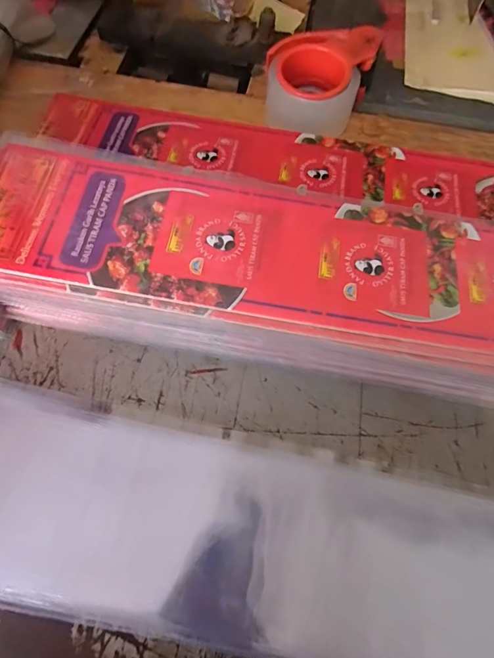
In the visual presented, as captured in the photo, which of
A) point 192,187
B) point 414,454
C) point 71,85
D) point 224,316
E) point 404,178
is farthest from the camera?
point 71,85

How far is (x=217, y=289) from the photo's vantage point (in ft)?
0.871

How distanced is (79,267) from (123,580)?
220 millimetres

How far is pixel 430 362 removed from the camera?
268 millimetres

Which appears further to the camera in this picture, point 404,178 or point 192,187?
point 404,178

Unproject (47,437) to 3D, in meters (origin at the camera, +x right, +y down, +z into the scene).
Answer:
(-0.149, 0.081, 0.296)

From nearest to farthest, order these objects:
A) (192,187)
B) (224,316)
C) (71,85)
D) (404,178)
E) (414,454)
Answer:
(224,316) → (192,187) → (414,454) → (404,178) → (71,85)

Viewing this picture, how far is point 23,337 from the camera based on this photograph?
1.151ft

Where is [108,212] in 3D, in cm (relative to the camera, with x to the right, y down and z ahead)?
(-9.9, -8.3, 28.2)

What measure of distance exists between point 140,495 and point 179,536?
0.042 metres

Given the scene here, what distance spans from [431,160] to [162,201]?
0.274 meters

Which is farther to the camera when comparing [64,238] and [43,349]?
[43,349]

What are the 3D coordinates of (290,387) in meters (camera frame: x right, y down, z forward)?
(0.037, 0.050, 0.343)

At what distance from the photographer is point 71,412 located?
12.16 inches

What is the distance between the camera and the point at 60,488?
28.7cm

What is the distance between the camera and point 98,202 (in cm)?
28.3

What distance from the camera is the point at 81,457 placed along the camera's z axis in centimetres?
29.5

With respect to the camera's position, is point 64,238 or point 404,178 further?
point 404,178

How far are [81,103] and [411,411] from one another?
433 mm

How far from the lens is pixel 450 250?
0.956ft

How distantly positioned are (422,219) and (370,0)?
489 mm

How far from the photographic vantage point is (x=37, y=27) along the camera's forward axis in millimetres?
492

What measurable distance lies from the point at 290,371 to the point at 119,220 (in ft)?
0.605
